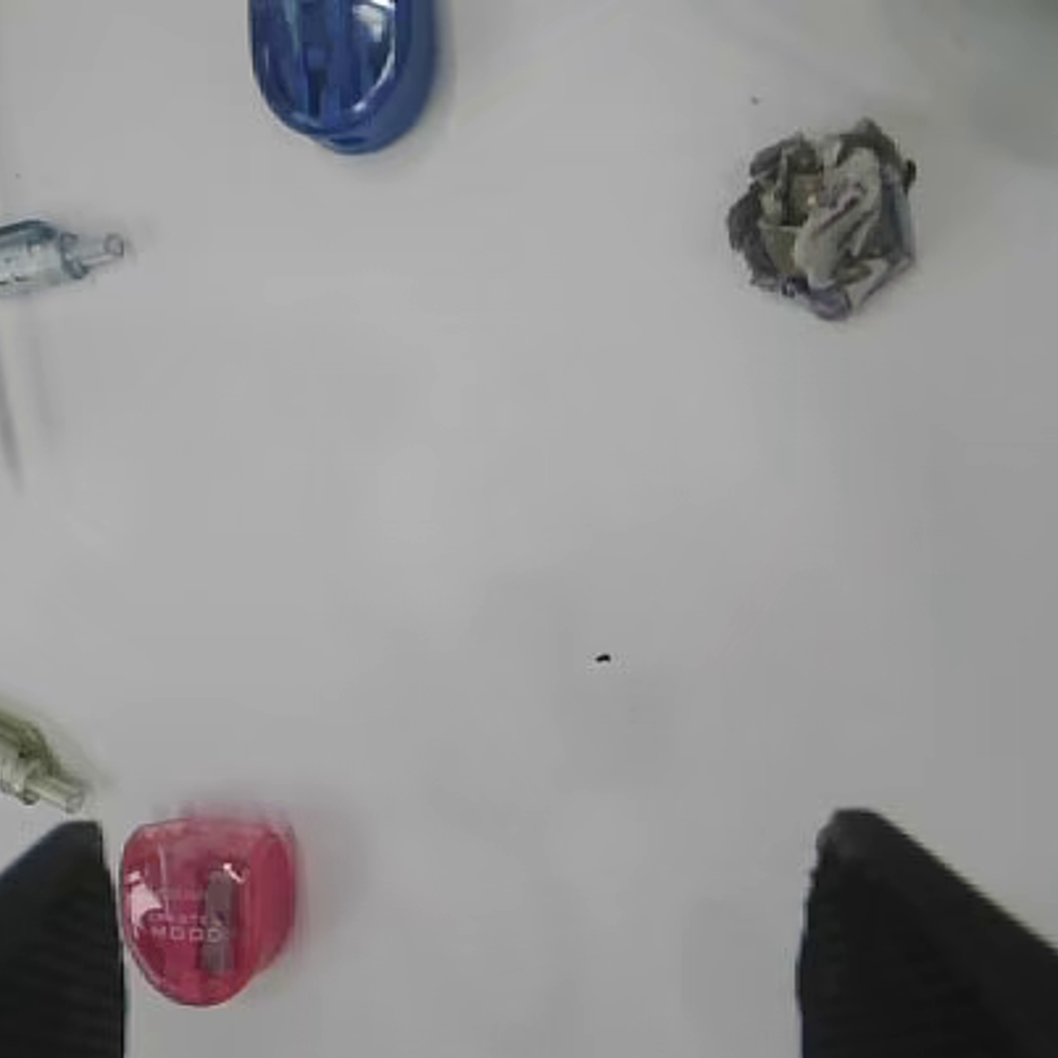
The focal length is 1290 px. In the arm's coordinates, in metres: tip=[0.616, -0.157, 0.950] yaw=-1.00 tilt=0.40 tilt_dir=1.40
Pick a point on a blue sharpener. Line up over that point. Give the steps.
Blue sharpener: pixel (346, 67)
Going straight down, the gripper lands at: (664, 586)
Gap right in the image: about -0.065 m
Gap up in the image: about 0.106 m
Image right, in the arm's axes = (cos(yaw), sin(yaw)) = (cos(-1.00), sin(-1.00)) = (0.540, -0.841)
Image up, in the arm's axes = (-sin(yaw), cos(yaw)) = (0.841, 0.540)
Move = gap right * image right + gap up * image up = -0.065 * (0.540, -0.841) + 0.106 * (0.841, 0.540) = (0.054, 0.112) m
New position = tip + move = (0.616, -0.157) + (0.054, 0.112) = (0.670, -0.045) m
Distance to move = sqrt(0.054^2 + 0.112^2) = 0.124 m
Lined up before the move (within 0.02 m)? 0.124 >= 0.02, so no
